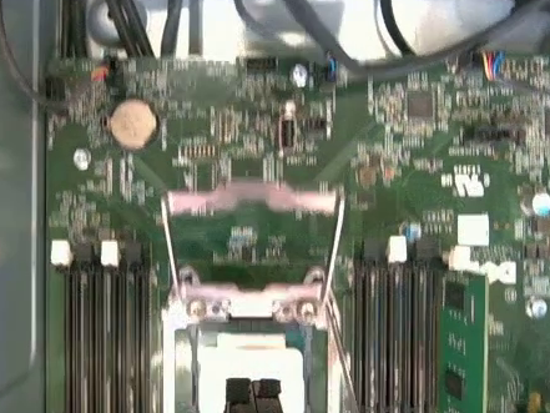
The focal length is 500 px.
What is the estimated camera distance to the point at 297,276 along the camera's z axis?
0.214 metres

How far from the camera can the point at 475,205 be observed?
0.721 feet

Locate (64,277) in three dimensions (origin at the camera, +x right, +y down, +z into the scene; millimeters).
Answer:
(-91, 31, 206)

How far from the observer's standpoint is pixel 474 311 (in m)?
0.190

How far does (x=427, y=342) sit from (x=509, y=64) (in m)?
0.123

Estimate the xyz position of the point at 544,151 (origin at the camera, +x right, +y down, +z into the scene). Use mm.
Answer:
(114, -23, 222)

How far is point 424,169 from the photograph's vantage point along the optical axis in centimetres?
21.9

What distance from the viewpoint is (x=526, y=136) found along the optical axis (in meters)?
0.221

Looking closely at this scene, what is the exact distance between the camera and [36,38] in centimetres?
20.2

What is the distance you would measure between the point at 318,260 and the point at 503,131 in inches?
3.70

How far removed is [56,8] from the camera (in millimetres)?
219

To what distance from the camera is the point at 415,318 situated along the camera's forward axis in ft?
0.703

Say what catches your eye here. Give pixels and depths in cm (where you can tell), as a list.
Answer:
- round silver coin battery (135,125): 20.5 cm
- cpu cover (252,190)
- thin bare-wire locking lever (337,228)
- green printed circuit board (238,131): 21.4 cm

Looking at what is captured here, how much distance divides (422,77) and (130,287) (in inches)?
6.07

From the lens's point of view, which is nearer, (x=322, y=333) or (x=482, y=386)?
(x=482, y=386)

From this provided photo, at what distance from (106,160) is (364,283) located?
123 mm

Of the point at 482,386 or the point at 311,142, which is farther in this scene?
the point at 311,142
